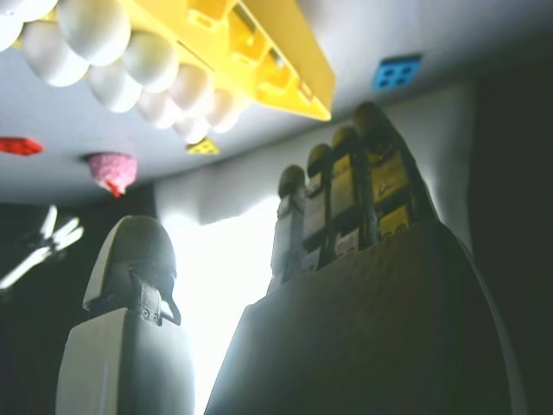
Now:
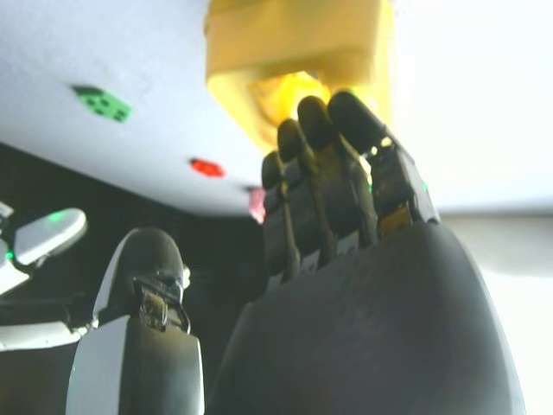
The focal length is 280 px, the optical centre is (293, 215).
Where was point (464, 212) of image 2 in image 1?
[303, 125]
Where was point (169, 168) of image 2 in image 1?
out of view
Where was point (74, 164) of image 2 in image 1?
out of view
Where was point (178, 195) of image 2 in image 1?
[25, 190]
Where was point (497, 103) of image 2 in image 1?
out of view
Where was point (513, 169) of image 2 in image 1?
hidden
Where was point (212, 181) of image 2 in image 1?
[38, 160]
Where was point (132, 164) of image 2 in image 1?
out of view
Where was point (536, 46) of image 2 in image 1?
out of view
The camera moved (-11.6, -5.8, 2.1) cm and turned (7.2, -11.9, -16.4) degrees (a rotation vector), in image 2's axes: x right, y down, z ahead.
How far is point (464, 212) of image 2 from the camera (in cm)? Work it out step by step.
Match in image 1: (303, 125)
Lens distortion: small
Without the rotation = (303, 125) rotated by (-7.2, 11.9, 16.4) degrees = (381, 174)
Disparity in x = 381 - 464 = -83 px
Pixels from centre = 381 - 293 = 88 px
Depth = (focal length × move right - pixels from centre × move ahead) / disparity = (280 × (-11.6) - 88 × 2.1) / (-83) = (-3248 - 184.8) / (-83) = -3432.8 / (-83) = 41.4 cm
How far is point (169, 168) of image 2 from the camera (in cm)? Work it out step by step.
Match in image 1: out of view, so can't triangulate
Depth ≈ 42.7 cm
